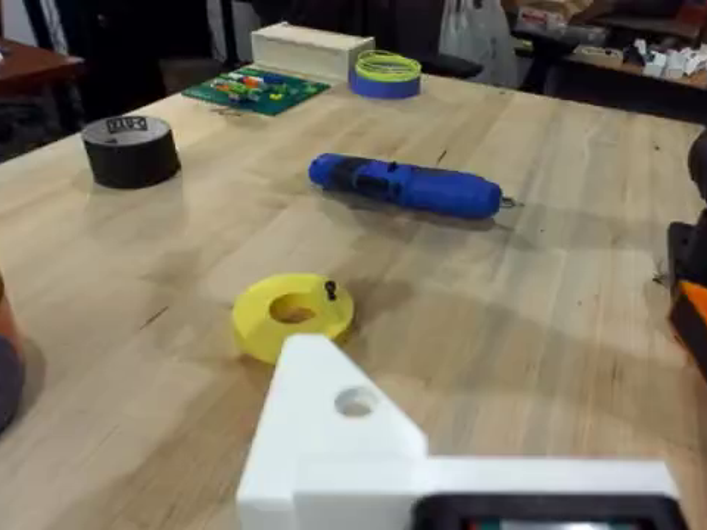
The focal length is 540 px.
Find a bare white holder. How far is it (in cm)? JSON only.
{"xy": [343, 429], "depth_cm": 12.5}
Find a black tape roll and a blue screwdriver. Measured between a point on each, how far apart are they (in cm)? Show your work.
Black tape roll: at (128, 147), depth ≈ 54.4 cm
Blue screwdriver: at (407, 187), depth ≈ 55.2 cm
Difference in the image plane ≈ 28.5 cm
Depth difference = 55.2 − 54.4 = 0.8 cm
Straight-line distance = √(difference in the image plane² + depth difference²) = √(28.5² + 0.8²) = 28.5 cm
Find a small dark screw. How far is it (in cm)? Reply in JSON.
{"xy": [329, 289], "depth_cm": 41.0}
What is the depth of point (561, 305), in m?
0.46
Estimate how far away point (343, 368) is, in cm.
14.2
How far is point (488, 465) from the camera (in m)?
0.10
